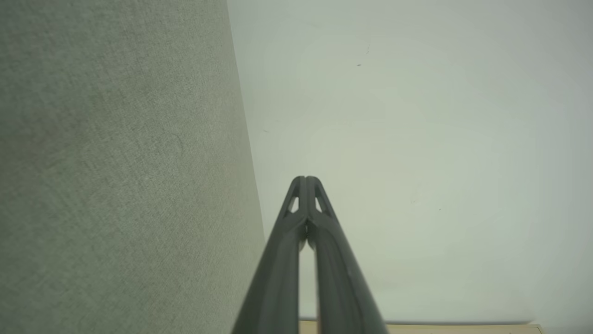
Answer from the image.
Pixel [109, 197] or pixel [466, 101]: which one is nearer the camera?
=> Pixel [109, 197].
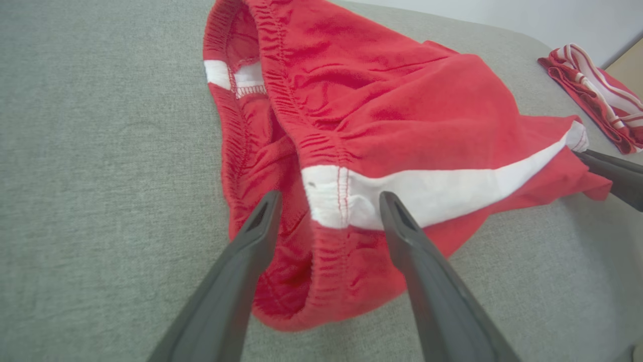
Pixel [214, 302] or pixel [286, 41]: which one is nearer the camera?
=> Pixel [214, 302].
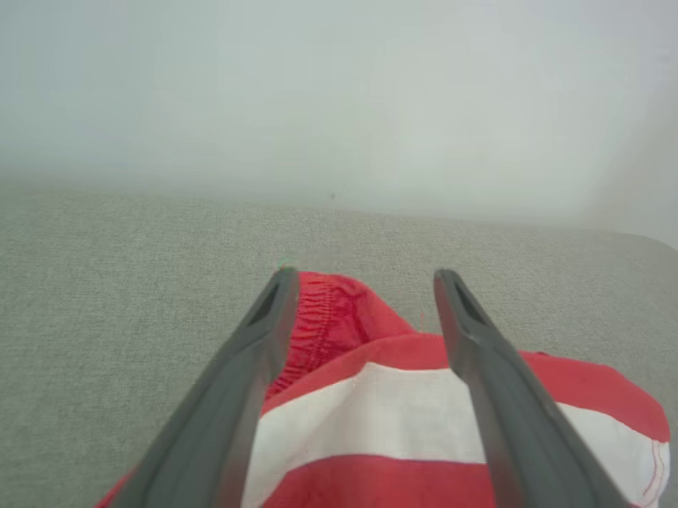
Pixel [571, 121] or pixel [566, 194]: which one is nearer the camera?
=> Pixel [571, 121].
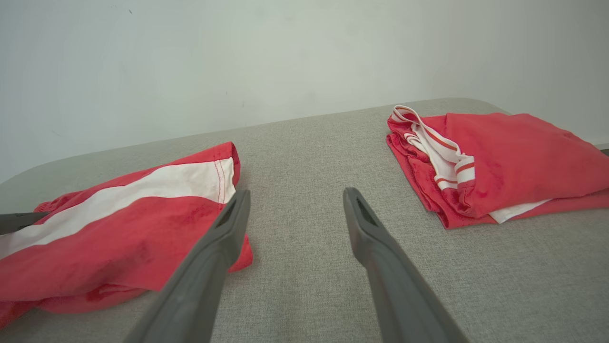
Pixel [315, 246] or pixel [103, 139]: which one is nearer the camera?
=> Pixel [315, 246].
